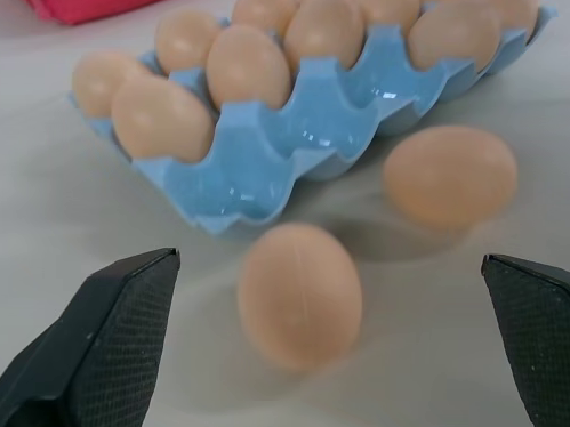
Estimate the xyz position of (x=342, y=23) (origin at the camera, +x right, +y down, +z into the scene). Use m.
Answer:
(0.028, -0.095, 0.228)

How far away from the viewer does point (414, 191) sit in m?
0.18

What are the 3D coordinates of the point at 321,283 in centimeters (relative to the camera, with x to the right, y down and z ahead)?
(1.1, 2.1, 13.3)

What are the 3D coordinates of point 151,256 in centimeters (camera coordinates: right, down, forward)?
(-2.8, 0.9, 9.5)

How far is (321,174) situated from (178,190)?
62mm

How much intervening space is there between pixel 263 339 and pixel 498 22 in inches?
7.43

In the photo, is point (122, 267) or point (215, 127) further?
point (215, 127)

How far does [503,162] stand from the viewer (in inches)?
6.33

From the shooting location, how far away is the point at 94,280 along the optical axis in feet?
0.25

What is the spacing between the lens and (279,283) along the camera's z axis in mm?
136

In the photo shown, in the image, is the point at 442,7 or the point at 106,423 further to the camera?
the point at 442,7

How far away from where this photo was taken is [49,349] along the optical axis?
62 mm

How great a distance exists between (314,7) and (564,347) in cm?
20.8

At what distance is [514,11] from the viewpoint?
8.95 inches

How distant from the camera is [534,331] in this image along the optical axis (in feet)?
0.26

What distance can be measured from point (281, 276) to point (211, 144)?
3.54 inches

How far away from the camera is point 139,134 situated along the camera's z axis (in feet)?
0.63

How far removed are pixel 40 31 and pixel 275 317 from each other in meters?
0.44

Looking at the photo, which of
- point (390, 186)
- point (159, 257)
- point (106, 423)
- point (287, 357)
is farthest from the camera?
point (390, 186)

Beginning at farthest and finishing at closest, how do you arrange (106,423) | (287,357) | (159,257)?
1. (287,357)
2. (159,257)
3. (106,423)

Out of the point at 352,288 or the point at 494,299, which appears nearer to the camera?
the point at 494,299

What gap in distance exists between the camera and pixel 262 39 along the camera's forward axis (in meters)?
0.21

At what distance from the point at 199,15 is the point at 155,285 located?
0.19 metres
